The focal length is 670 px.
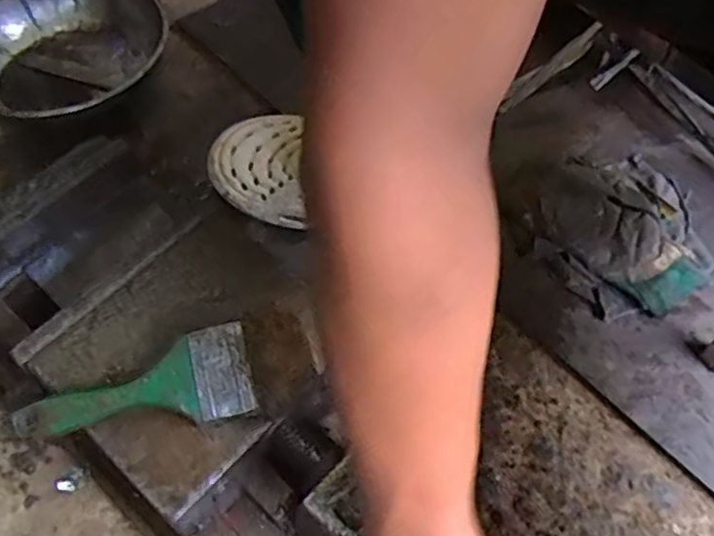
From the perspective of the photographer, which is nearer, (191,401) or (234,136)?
(191,401)

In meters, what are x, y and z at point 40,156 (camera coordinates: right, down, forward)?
(-0.375, -0.132, 0.779)

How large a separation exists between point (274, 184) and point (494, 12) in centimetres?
44.3

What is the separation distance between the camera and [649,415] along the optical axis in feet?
1.821

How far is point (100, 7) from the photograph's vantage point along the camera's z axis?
2.903 ft

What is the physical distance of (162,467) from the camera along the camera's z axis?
16.46 inches

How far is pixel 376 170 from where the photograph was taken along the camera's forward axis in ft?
0.744

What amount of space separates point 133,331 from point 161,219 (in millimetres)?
157

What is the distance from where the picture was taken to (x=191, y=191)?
0.717m

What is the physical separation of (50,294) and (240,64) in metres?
0.326

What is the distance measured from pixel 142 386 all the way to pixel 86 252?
0.201 m

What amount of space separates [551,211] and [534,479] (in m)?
0.237

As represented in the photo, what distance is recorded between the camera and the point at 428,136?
22.7 centimetres

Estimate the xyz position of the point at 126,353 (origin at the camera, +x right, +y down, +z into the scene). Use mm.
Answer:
(-161, 60, 463)

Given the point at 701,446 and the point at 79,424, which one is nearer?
the point at 79,424

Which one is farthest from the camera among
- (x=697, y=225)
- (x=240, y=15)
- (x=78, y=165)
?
(x=240, y=15)

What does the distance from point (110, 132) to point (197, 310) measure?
0.430 metres

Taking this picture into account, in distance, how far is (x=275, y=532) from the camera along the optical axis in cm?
45.7

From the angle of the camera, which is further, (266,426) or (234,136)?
(234,136)

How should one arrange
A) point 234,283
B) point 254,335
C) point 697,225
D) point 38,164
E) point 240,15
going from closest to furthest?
point 254,335, point 234,283, point 697,225, point 38,164, point 240,15

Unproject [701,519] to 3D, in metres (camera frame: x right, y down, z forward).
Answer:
(0.258, 0.188, 0.518)

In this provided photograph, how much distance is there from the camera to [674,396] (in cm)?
56.2

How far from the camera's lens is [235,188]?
65.0 cm
